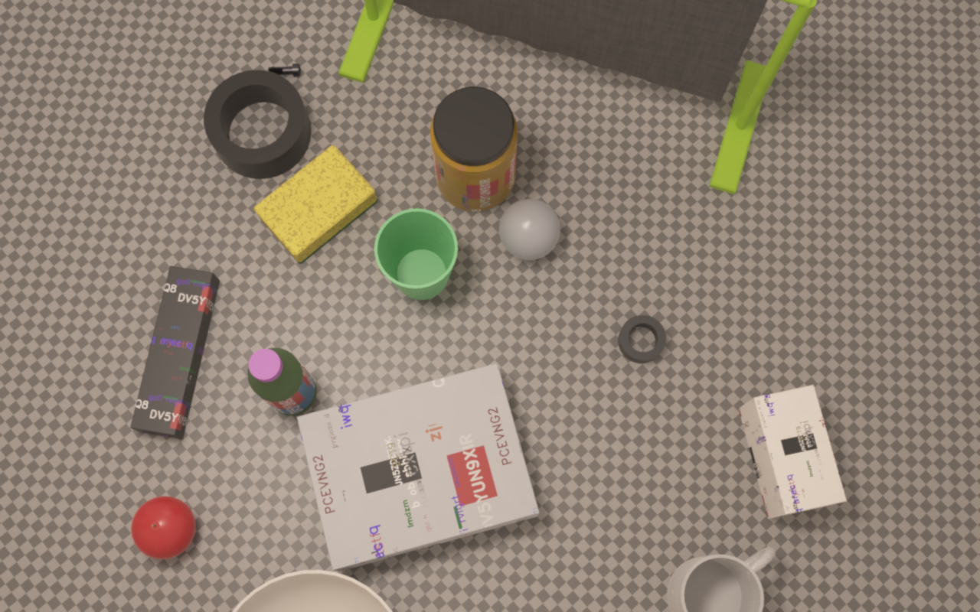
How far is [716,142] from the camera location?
1.30m

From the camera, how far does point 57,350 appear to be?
4.080 feet

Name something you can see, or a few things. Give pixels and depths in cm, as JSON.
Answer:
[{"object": "cup", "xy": [416, 252], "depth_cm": 126.7}, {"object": "box", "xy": [416, 467], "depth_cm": 115.2}]

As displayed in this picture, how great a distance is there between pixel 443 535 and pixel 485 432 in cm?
11.2

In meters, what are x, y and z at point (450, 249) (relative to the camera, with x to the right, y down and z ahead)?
(-0.042, -0.060, 1.201)

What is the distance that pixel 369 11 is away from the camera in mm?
1306

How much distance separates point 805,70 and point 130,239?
79.6cm

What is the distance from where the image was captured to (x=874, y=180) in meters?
1.29

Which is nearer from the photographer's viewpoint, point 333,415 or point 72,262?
point 333,415

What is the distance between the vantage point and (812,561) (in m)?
1.19

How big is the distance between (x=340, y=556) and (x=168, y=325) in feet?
1.02

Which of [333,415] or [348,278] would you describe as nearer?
[333,415]

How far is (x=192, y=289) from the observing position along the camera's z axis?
1.23m

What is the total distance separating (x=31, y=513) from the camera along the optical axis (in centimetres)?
120.1

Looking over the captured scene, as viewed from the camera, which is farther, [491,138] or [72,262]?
[72,262]

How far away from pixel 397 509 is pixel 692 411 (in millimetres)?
335

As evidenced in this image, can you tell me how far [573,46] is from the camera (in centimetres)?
121.2

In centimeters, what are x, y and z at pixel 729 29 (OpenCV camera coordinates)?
(22.9, -26.5, 108.8)
